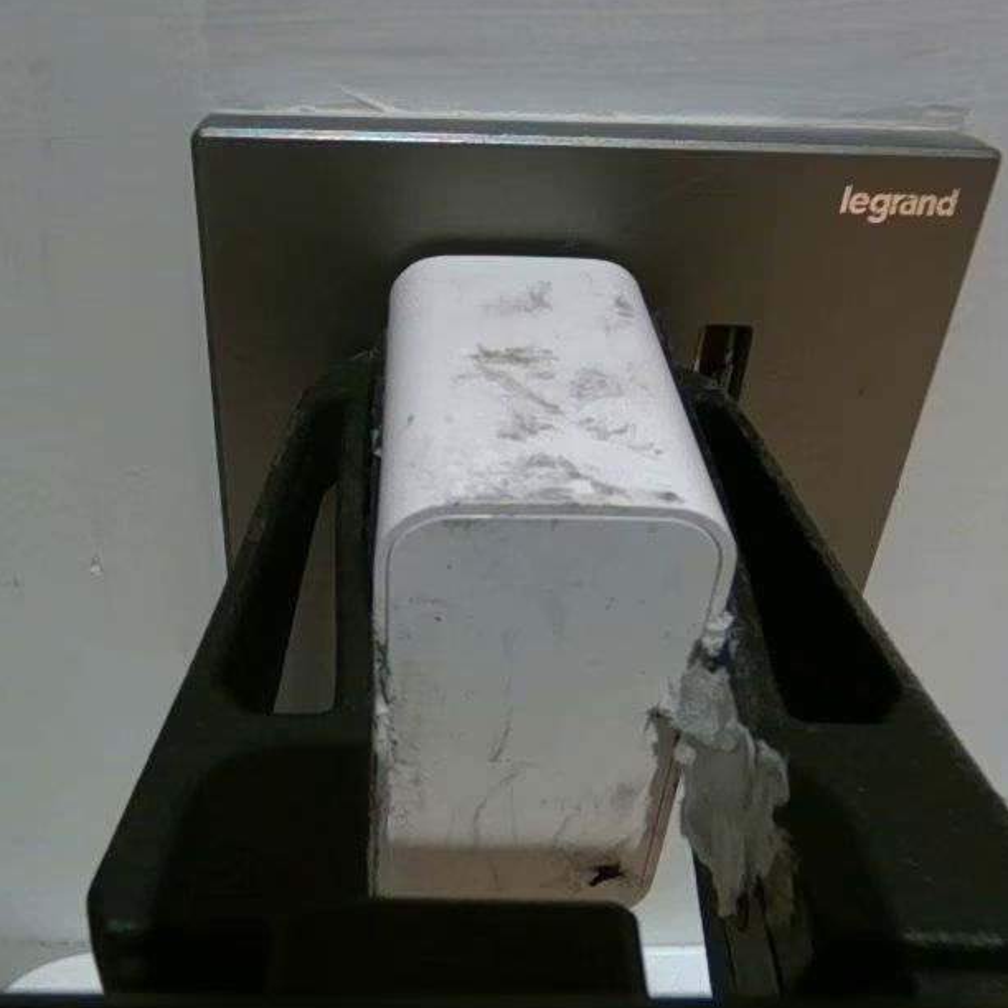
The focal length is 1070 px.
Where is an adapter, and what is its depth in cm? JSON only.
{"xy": [545, 523], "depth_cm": 8.6}
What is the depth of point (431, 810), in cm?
10.4
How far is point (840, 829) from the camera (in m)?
0.071
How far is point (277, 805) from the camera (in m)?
0.072
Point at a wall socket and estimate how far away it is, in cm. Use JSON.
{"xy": [594, 211], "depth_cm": 11.7}
